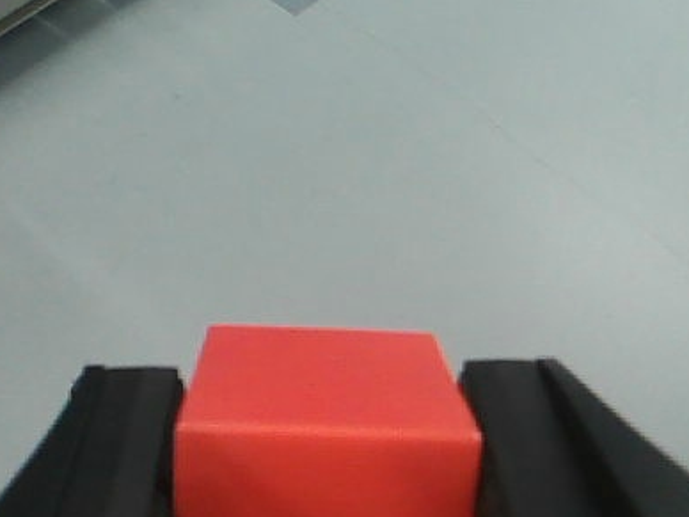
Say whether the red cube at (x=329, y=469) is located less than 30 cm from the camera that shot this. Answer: Yes
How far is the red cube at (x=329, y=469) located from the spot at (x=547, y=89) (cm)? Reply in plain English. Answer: Just about 150 cm.
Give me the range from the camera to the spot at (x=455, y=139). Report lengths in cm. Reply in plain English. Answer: It's roughly 147 cm from the lens.
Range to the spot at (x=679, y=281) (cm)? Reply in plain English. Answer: It's roughly 135 cm from the lens.
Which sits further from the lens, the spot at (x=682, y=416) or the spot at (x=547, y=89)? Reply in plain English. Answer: The spot at (x=547, y=89).
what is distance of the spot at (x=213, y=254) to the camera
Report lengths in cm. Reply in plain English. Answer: 133 cm from the camera.
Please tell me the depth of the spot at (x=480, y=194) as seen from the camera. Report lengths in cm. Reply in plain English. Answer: Roughly 142 cm.
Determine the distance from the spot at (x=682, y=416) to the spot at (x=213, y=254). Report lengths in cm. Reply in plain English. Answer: roughly 72 cm
